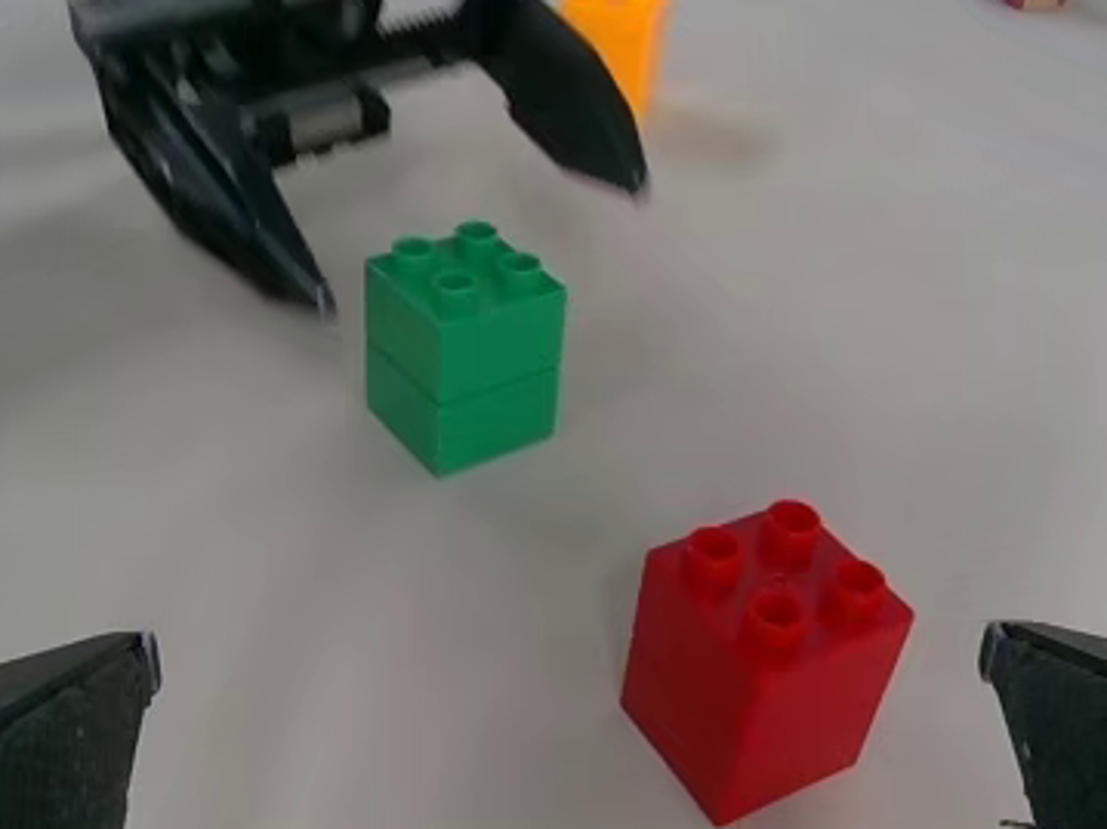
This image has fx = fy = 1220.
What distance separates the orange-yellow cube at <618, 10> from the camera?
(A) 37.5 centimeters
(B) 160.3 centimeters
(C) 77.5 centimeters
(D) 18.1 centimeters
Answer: A
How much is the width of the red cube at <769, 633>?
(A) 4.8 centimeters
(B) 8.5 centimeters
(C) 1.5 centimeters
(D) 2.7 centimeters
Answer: A
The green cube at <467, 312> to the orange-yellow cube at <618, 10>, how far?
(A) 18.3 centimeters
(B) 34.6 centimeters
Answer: A
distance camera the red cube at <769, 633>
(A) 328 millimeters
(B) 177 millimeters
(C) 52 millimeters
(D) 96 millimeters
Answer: B
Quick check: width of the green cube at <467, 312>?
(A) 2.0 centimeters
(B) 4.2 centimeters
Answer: B
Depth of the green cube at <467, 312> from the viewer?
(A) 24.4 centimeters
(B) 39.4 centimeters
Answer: A
